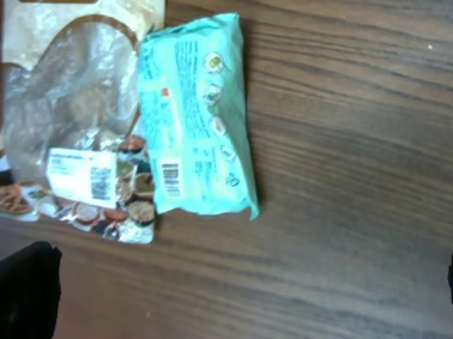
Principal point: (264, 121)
(1) xyz of the brown PanTree pouch relative to the camera, in m, axes x right, y down, z forward.
Solution: (-0.137, 0.028, 0.269)
(2) Where in 3D space is the teal snack packet, relative to the camera? Use the camera axes x right, y down, z forward and give the answer in m.
Solution: (-0.044, -0.034, 0.229)
